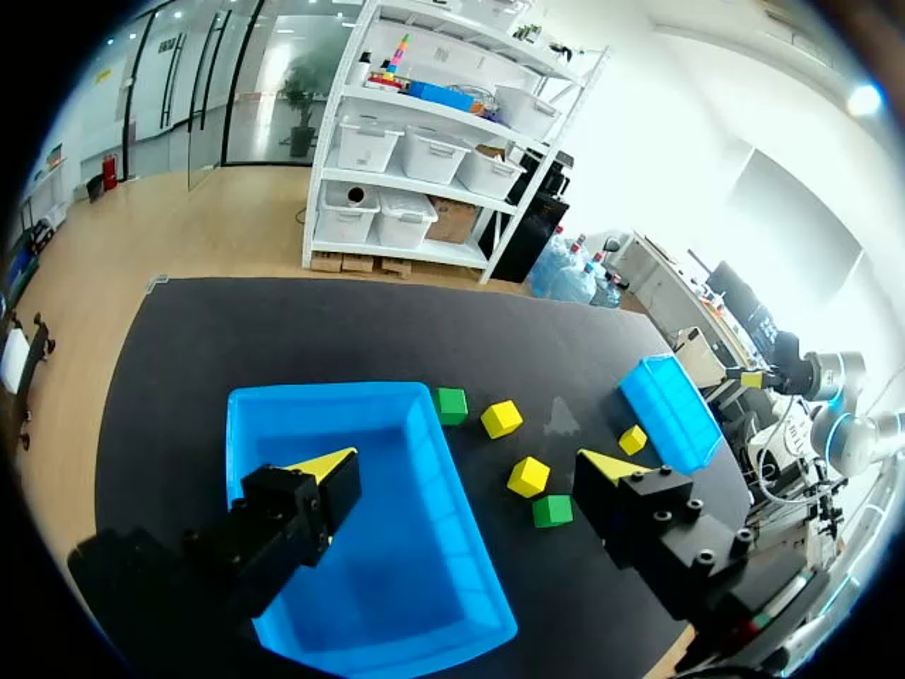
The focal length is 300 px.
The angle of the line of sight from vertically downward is 48°.
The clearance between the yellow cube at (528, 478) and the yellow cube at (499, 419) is 1.4 inches.
